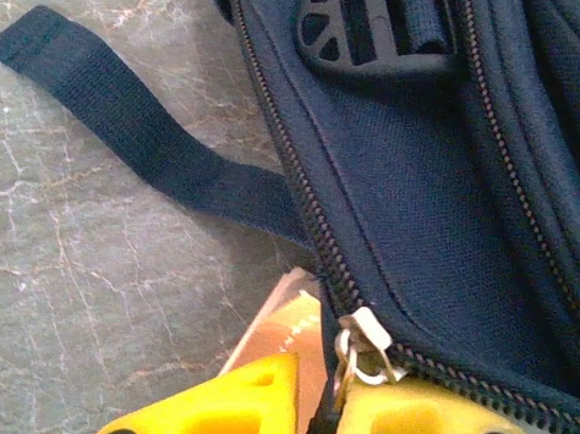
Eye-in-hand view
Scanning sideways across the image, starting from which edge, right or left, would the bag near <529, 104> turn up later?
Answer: left
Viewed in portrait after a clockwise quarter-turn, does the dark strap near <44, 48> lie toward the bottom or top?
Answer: top
